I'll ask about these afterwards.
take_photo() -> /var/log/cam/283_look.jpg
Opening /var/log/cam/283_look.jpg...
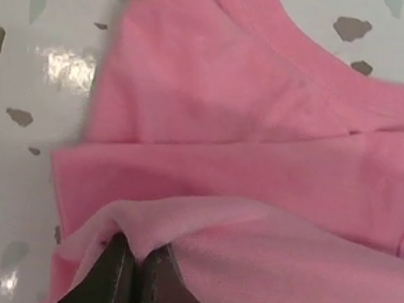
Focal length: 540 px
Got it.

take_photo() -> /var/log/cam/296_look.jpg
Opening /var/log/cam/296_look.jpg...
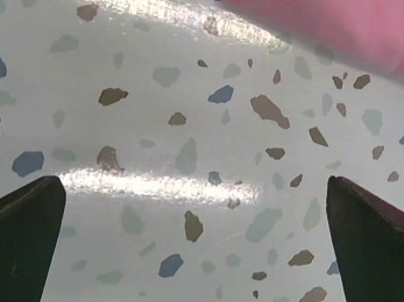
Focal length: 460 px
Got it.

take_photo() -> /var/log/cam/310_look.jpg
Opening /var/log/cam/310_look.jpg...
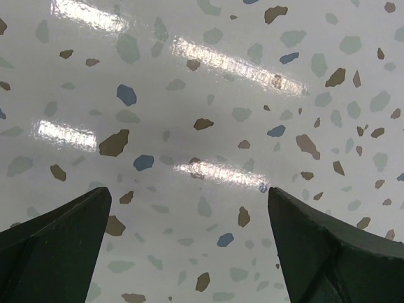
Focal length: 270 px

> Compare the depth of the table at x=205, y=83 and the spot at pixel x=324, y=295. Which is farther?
the table at x=205, y=83
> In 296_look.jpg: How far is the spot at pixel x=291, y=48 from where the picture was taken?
~0.267 metres
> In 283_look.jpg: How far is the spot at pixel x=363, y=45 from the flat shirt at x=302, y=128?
~0.054 metres
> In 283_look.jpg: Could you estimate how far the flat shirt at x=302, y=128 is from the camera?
~0.261 metres
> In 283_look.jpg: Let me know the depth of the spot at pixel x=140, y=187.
~0.235 metres
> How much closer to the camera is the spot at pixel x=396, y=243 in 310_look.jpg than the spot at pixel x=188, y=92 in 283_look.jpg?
0.164 metres
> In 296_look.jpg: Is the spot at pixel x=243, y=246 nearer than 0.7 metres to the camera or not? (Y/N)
Y
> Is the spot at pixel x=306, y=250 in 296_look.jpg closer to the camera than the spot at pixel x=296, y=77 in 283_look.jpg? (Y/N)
N
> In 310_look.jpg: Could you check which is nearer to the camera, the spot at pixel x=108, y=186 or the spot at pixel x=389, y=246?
the spot at pixel x=389, y=246
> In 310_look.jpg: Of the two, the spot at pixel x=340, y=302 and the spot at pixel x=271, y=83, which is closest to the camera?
the spot at pixel x=340, y=302
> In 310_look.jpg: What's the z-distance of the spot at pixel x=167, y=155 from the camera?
~0.209 metres
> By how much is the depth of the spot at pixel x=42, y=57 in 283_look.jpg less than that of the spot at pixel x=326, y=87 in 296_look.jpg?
0.057 metres
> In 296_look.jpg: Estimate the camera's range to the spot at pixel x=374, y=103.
~0.296 metres
